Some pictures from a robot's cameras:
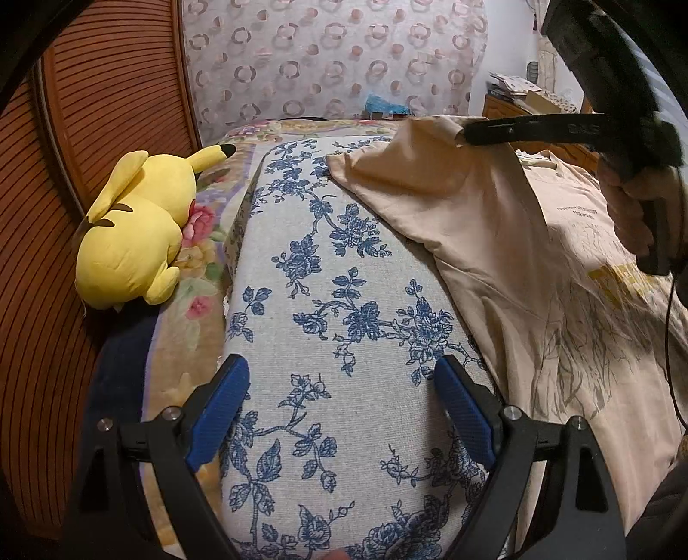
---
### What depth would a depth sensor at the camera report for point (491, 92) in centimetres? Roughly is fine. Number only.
147

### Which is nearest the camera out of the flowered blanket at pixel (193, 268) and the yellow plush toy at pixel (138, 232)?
yellow plush toy

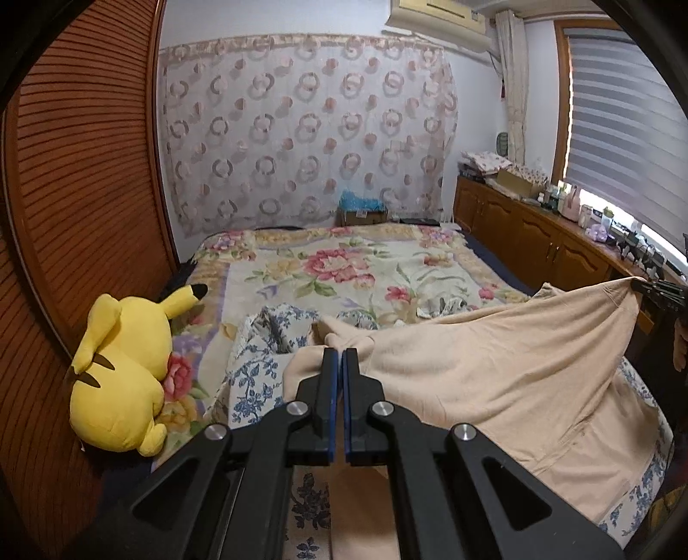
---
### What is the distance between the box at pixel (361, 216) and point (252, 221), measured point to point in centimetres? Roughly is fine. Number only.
82

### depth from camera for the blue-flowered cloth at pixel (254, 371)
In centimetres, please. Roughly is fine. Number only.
30

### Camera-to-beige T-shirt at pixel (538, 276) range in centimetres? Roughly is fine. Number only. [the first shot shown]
12

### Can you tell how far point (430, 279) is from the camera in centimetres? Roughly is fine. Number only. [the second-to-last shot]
15

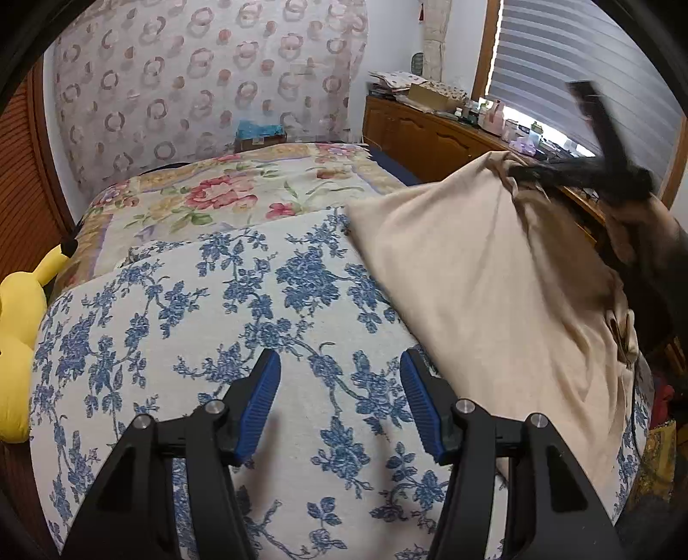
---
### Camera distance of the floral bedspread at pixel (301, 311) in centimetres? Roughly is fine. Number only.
19

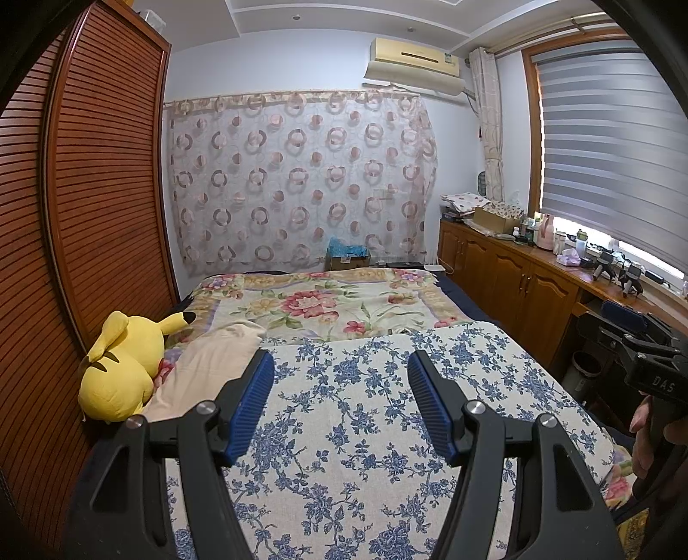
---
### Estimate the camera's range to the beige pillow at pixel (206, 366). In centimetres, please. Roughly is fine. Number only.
37

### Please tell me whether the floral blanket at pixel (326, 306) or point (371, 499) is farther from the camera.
floral blanket at pixel (326, 306)

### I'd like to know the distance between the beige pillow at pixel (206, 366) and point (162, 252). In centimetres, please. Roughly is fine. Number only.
100

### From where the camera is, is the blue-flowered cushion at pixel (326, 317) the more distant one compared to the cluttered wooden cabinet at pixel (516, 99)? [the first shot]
no

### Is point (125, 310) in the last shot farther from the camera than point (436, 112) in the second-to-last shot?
no

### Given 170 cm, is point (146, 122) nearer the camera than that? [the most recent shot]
yes

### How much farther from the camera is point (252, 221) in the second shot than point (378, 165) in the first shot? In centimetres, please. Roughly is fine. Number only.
169

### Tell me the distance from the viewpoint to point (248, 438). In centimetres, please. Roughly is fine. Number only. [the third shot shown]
7

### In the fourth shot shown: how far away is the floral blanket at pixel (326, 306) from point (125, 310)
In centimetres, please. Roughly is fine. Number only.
87

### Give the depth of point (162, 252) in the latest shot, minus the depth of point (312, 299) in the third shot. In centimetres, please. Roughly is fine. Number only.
87

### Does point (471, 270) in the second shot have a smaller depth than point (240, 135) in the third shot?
yes

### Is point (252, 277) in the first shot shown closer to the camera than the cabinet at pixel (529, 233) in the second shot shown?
yes

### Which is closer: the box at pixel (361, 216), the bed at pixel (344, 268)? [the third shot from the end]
bed

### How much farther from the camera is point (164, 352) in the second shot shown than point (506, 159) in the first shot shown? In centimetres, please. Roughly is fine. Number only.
33

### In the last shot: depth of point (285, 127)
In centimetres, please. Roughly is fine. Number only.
175

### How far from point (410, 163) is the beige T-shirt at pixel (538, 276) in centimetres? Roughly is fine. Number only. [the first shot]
12

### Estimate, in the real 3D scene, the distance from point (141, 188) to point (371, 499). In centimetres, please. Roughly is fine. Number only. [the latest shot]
126

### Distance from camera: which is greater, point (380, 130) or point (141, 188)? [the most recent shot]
point (380, 130)

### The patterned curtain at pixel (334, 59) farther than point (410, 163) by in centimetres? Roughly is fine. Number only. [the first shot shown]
116

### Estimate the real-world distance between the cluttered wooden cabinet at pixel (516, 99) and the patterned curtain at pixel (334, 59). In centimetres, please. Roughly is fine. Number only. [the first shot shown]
134

